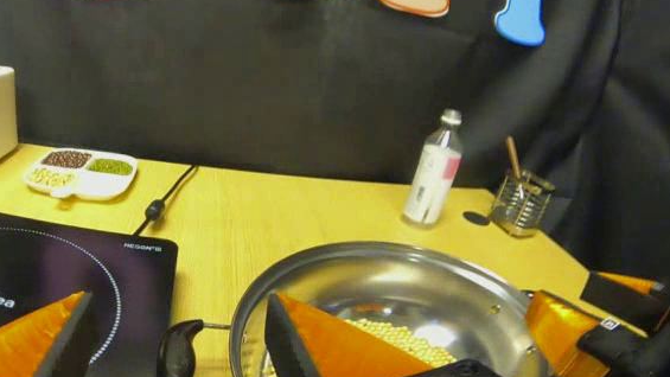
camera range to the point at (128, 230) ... 376 mm
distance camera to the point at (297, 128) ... 620 mm
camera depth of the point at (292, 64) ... 566 mm
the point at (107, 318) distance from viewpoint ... 204 mm
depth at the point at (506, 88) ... 679 mm
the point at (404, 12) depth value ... 560 mm
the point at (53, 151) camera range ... 478 mm
